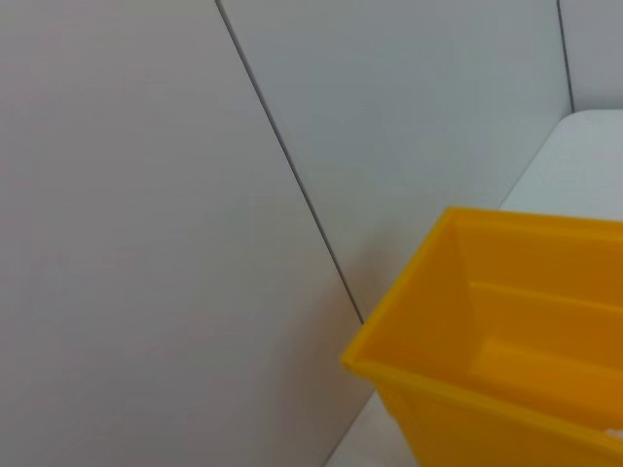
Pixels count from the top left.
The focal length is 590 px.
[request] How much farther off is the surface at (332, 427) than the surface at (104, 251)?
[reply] Roughly 14.6 cm.
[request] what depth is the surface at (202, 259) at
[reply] Roughly 32.2 cm.
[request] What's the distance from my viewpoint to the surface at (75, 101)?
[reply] Roughly 26.1 cm.
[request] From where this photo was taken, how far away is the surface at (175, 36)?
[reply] Roughly 29.3 cm.
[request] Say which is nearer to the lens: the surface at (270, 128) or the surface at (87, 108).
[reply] The surface at (87, 108).
